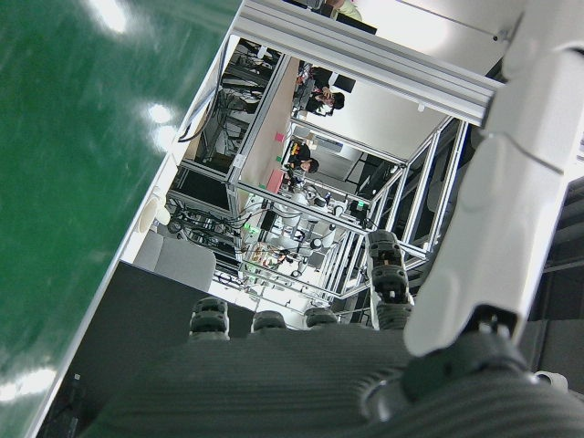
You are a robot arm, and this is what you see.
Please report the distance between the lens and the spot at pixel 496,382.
6.9 centimetres

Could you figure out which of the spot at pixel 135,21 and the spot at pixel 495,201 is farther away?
The spot at pixel 135,21

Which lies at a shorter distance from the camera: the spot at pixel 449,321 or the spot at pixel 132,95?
The spot at pixel 449,321

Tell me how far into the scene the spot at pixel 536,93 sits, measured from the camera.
7.8 centimetres

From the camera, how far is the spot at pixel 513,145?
7.9 centimetres

